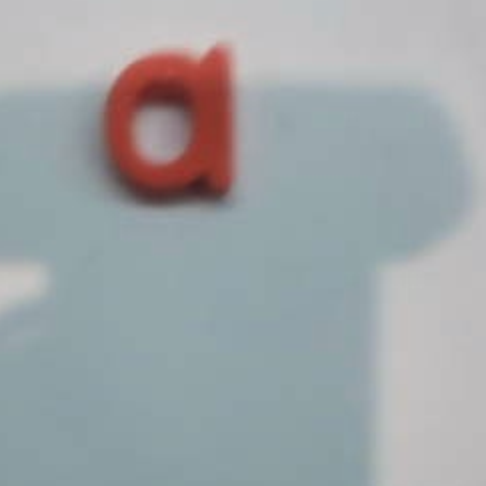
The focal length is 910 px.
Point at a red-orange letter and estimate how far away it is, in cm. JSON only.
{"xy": [167, 77], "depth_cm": 14.5}
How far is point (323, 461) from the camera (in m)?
0.151
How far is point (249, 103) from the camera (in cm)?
15.0
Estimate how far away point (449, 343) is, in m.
0.150
